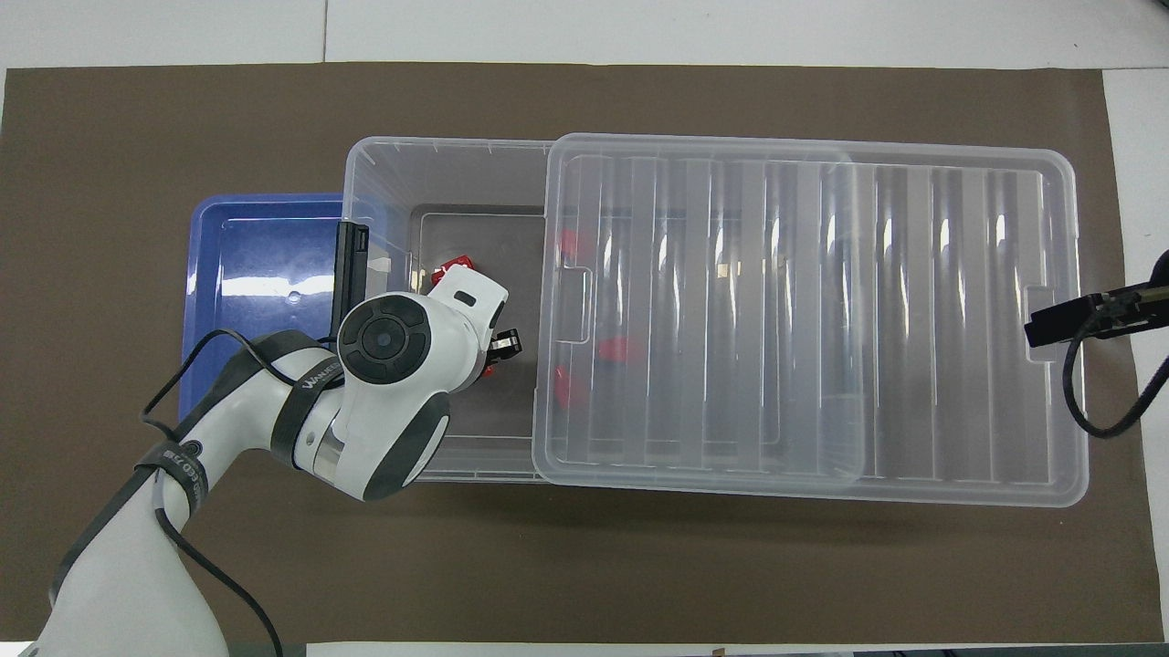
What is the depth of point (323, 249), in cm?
86.8
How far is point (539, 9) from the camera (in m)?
0.916
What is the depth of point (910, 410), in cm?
66.6
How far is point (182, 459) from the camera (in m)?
0.440
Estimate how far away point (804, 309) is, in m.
0.681
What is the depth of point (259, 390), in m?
0.481
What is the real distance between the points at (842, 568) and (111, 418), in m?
0.993
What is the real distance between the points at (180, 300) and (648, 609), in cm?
75.2
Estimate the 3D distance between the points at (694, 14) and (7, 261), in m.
1.038
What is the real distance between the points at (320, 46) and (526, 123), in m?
0.324
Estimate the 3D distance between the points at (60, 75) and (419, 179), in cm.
55.9
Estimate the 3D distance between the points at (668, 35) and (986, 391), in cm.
63.1
